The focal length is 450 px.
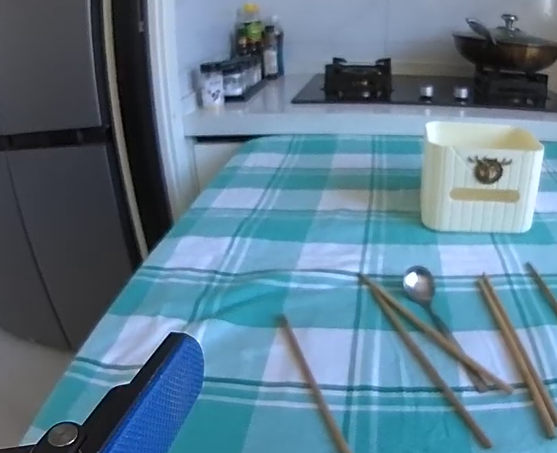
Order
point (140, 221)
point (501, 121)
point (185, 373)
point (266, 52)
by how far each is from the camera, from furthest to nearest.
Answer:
point (266, 52), point (140, 221), point (501, 121), point (185, 373)

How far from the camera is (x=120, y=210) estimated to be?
1.115m

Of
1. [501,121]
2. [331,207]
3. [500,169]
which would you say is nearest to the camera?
[500,169]

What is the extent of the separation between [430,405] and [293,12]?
4.458 ft

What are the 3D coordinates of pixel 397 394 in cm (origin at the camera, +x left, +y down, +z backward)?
(-9.5, 14.2, -35.3)

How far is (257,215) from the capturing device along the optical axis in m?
0.672

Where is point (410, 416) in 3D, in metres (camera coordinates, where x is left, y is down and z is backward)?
(-0.099, 0.155, -0.329)

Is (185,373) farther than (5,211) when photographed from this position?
No

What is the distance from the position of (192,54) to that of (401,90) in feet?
1.808

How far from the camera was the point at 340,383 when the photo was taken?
0.373 metres

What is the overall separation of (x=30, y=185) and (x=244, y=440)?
3.679 feet

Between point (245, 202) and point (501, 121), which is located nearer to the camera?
point (245, 202)

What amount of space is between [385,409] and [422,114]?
0.732 m

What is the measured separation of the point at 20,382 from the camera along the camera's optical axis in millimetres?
1374

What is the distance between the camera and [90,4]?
89.1cm

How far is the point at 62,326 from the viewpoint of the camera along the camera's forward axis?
4.609 ft

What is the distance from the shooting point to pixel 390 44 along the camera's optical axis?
1370 millimetres

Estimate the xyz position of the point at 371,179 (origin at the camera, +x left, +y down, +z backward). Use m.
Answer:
(-0.158, -0.081, -0.759)

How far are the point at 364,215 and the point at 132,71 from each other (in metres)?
0.627

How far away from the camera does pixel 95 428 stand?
0.257ft

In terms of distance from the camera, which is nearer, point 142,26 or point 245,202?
point 245,202

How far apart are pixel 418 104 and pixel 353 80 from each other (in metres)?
0.217

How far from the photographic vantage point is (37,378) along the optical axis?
4.584 feet
